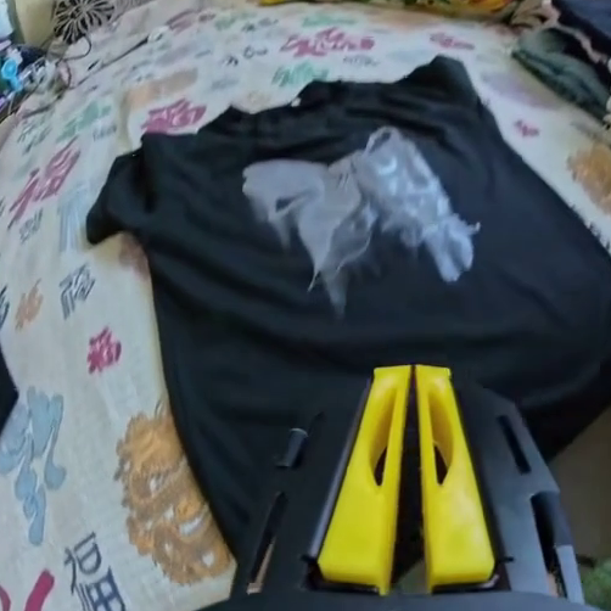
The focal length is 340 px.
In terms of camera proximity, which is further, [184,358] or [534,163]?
[534,163]

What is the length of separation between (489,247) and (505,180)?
13.8 cm

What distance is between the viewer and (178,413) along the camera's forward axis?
1.067 ft

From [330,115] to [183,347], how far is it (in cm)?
41.4

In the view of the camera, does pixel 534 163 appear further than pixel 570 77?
No

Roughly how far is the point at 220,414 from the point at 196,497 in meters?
0.082

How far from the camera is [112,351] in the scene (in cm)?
38.3

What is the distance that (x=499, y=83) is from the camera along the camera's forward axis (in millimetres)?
585

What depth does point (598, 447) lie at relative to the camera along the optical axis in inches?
24.59

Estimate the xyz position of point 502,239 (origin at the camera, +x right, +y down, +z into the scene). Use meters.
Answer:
(0.231, -0.089, 0.367)

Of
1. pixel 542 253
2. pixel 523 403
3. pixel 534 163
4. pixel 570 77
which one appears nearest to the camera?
pixel 523 403

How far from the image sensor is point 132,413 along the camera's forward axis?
0.342 m

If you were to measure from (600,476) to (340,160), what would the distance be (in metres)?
0.972

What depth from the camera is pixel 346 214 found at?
16.23 inches

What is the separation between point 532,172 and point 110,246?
62.1cm

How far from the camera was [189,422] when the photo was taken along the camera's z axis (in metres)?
0.317

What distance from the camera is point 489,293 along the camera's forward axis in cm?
33.4

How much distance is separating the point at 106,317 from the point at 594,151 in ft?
2.708

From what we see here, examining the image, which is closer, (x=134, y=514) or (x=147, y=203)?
(x=134, y=514)

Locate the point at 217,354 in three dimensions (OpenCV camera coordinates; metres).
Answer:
(-0.092, 0.048, 0.351)

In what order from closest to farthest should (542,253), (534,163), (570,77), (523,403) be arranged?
(523,403)
(542,253)
(534,163)
(570,77)

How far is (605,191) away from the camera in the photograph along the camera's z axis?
1.306 ft

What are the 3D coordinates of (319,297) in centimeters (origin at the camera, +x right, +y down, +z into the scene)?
(1.4, -0.8, 36.1)
